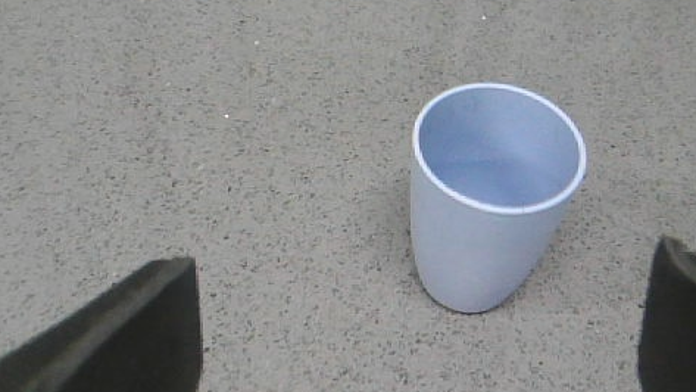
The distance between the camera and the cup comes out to 375 mm.
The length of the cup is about 110 mm.
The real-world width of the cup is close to 72 mm.
